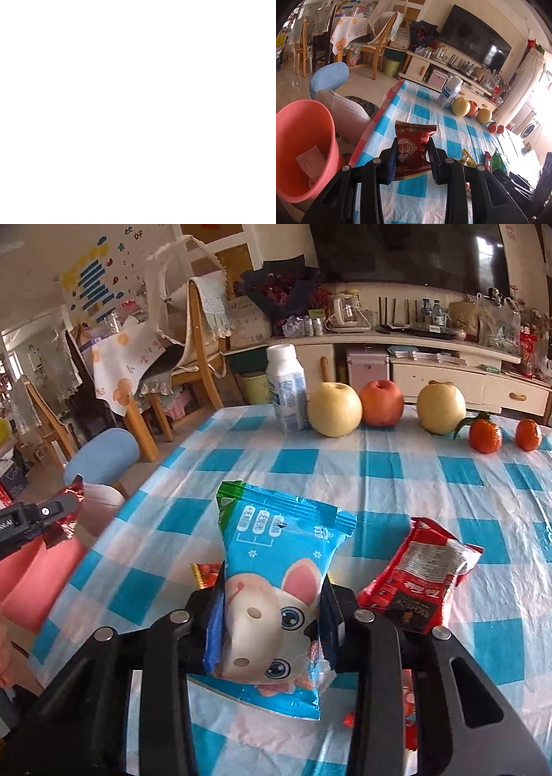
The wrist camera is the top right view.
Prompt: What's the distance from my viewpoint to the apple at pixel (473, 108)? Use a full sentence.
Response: The distance between the lens and the apple at pixel (473, 108) is 423 millimetres.

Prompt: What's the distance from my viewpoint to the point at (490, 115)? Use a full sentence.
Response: The distance between the lens and the point at (490, 115) is 425 millimetres.

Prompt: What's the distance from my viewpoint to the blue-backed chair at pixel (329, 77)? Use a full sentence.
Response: The distance between the lens and the blue-backed chair at pixel (329, 77) is 341 millimetres.

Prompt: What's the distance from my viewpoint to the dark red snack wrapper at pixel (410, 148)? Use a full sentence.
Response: The distance between the lens and the dark red snack wrapper at pixel (410, 148) is 110 millimetres.

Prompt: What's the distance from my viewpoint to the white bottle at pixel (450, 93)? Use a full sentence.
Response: The distance between the lens and the white bottle at pixel (450, 93) is 373 millimetres.

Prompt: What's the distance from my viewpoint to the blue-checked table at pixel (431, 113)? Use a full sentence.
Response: The distance between the lens and the blue-checked table at pixel (431, 113) is 361 millimetres.

